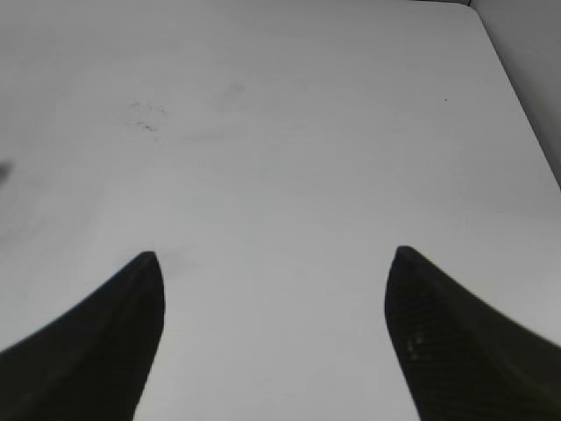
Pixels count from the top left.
In terms of distance to the camera, between the point at 317,164 and the point at 544,274 the larger belongs to the point at 317,164.
The camera is separated from the point at 274,250 by 36 cm.
The point at 95,239 is at a depth of 35 cm.
